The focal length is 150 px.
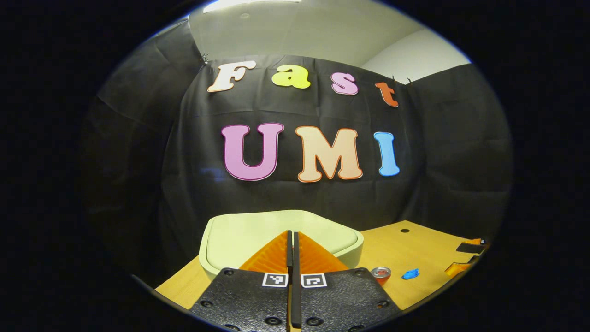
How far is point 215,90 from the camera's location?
0.623m

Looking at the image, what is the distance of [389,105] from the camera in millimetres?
750

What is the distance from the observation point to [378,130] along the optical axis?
2.380 feet

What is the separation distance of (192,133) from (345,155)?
0.787 meters

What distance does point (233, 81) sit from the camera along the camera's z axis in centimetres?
64.0

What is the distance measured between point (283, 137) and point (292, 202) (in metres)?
0.342

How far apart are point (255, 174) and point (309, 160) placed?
0.840 ft

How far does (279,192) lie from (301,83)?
670 mm

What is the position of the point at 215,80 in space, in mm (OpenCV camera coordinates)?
(-460, -594, 624)

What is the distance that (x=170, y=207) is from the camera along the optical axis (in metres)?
0.578

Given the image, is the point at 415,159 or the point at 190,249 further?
the point at 415,159

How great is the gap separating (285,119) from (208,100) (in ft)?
1.495

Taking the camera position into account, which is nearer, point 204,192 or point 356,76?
point 204,192

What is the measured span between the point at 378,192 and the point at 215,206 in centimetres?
84.5

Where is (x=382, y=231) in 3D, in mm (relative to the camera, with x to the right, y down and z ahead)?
(492, 388, 642)

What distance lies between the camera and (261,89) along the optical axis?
658mm

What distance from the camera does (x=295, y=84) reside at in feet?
2.247

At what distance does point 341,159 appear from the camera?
688mm

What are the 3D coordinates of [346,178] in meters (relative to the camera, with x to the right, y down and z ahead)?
(0.262, 0.048, 0.687)

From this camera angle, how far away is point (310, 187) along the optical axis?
66.7 centimetres
